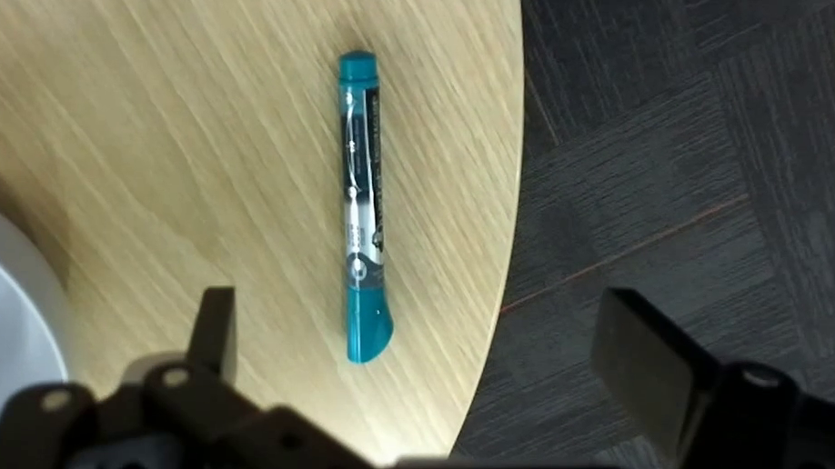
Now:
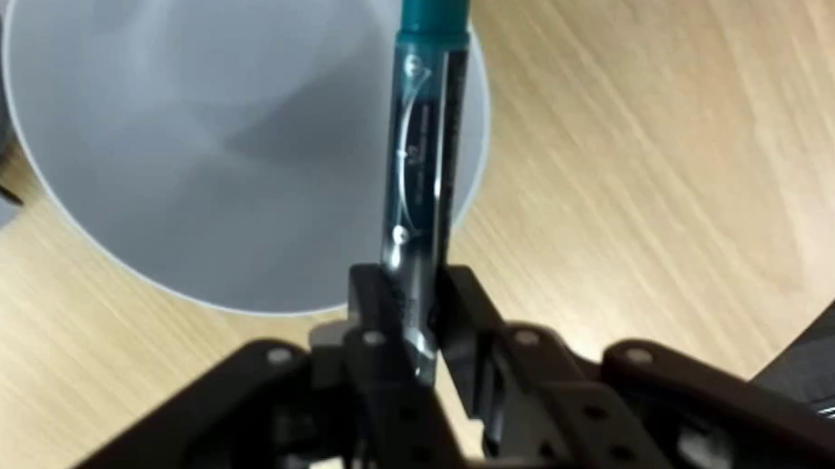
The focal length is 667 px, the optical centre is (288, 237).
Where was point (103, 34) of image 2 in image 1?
out of view
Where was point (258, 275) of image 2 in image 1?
out of view
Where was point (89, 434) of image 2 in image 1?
out of view
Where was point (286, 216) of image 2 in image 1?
out of view
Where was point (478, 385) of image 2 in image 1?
on the gripper
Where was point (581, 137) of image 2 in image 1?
hidden
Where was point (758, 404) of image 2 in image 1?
on the gripper
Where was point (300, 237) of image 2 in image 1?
out of view
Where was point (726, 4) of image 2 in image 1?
[294, 276]
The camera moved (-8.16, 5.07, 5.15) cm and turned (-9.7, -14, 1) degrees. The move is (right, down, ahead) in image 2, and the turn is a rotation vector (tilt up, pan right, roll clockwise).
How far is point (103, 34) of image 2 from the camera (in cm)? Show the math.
In image 1: out of view, so can't triangulate
Estimated depth ≈ 25.2 cm
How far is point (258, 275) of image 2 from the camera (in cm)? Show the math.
In image 1: out of view, so can't triangulate
Estimated depth ≈ 28.6 cm
